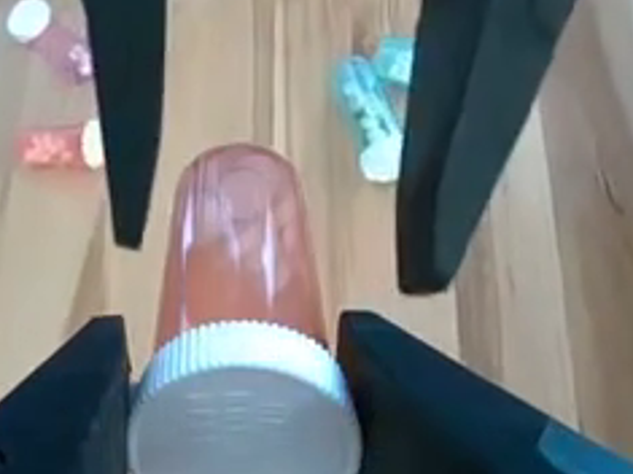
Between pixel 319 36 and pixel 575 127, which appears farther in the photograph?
pixel 319 36

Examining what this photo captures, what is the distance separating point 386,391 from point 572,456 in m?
0.020

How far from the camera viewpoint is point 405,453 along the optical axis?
8.5cm

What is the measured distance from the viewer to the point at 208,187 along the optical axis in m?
0.131

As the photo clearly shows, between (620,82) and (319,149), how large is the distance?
140mm

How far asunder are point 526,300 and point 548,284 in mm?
11

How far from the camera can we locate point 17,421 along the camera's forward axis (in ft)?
0.237

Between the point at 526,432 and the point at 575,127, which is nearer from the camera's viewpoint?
the point at 526,432

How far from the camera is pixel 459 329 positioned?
1.298ft

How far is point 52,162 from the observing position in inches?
19.80

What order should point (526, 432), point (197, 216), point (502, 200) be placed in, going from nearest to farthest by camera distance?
point (526, 432)
point (197, 216)
point (502, 200)

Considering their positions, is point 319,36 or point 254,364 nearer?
point 254,364

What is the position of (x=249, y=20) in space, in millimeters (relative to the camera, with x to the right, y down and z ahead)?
(-39, -124, 498)

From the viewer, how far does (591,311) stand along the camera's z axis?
0.381 meters

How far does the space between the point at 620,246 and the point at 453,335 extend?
76mm

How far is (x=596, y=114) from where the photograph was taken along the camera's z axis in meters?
0.411

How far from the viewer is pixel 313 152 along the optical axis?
1.487 feet

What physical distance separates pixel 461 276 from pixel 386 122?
84 mm

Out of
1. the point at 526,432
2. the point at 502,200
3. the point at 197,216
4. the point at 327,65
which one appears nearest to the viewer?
the point at 526,432

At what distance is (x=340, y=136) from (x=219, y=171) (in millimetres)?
319

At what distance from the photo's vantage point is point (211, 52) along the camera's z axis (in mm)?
499

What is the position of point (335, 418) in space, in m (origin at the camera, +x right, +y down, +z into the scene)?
(0.002, 0.019, 0.094)

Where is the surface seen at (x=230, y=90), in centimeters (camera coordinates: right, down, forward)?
(-4.9, -8.2, 48.4)
